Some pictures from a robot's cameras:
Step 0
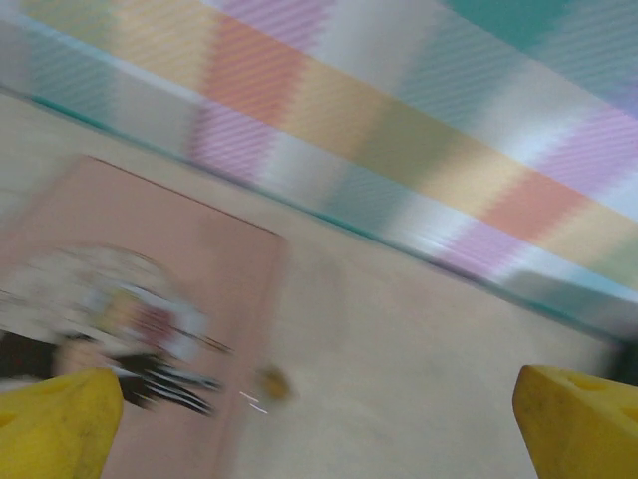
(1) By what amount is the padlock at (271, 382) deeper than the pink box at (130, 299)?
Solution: 8.9 centimeters
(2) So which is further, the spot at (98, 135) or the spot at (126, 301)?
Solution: the spot at (98, 135)
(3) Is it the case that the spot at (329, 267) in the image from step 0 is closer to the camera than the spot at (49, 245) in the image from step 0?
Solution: nope
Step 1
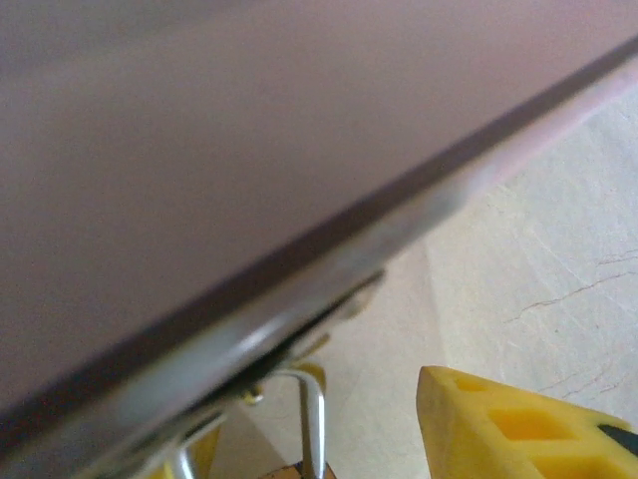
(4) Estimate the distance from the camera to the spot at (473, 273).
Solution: 12.9 centimeters
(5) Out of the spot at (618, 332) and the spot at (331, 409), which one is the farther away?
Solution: the spot at (618, 332)
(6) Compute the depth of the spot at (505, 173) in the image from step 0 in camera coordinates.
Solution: 42.4 centimeters
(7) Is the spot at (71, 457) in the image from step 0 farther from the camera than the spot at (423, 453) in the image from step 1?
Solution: nope
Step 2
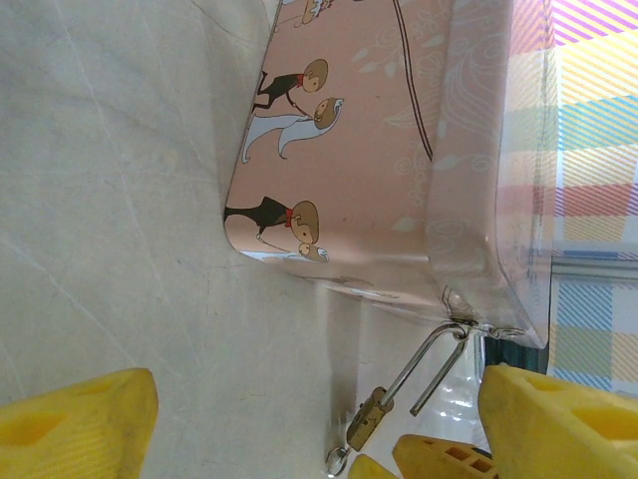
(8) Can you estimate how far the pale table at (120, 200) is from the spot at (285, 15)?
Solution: 9.6 centimeters
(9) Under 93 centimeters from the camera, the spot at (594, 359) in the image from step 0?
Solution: yep
